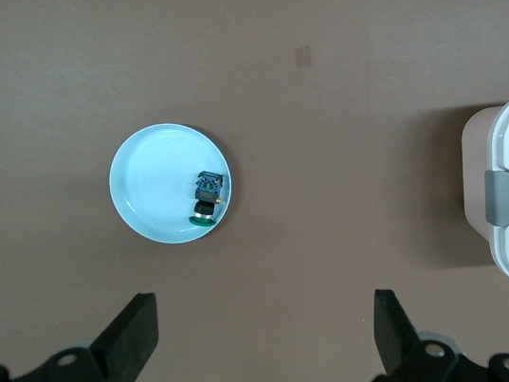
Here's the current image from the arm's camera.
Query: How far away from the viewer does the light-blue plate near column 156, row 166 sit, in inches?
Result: About 22.2 in.
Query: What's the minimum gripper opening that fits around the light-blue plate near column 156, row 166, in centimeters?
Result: About 18.2 cm.
